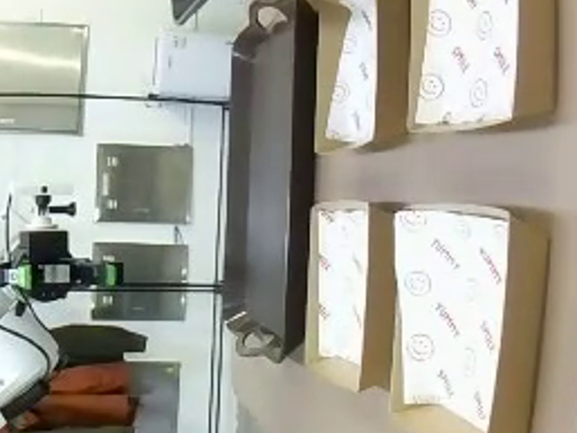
[request] camera distance: the spot at pixel column 169, row 232 less than the spot at pixel column 245, row 254? (Y/N)
[reply] N
[request] camera distance: the spot at pixel column 425, row 366 less than the spot at pixel column 403, row 48? (Y/N)
[reply] Y
[request] camera distance: the spot at pixel column 353, row 218 less than the spot at pixel column 131, row 380? (Y/N)
[reply] Y
[request] Report the depth value at the spot at pixel column 560, row 306. Tell me briefly.
[reply] Maybe 41.9 cm.
